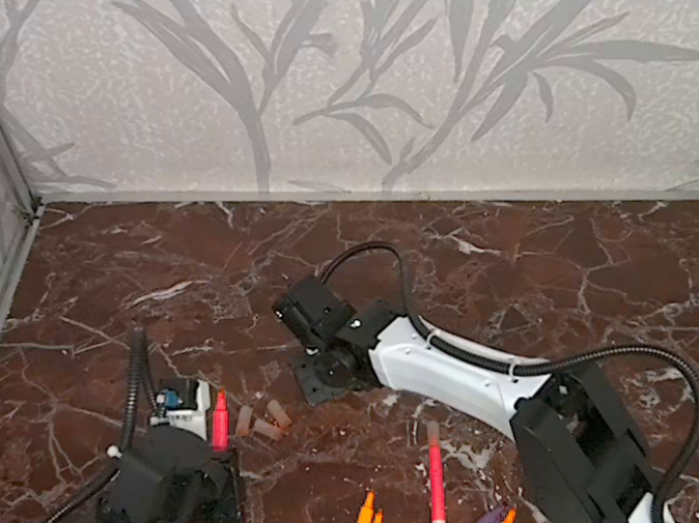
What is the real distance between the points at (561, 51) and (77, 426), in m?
0.83
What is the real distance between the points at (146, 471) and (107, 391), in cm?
47.0
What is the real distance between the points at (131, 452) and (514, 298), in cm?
67.0
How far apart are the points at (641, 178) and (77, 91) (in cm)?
90.4
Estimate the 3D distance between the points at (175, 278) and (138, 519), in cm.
58.8
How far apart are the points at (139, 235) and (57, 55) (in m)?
0.29
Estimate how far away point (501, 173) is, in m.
1.26
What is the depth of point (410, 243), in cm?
118.3
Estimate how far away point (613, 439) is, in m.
0.63
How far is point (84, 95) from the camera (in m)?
1.13
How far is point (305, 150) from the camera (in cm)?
121.7
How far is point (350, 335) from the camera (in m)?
0.76
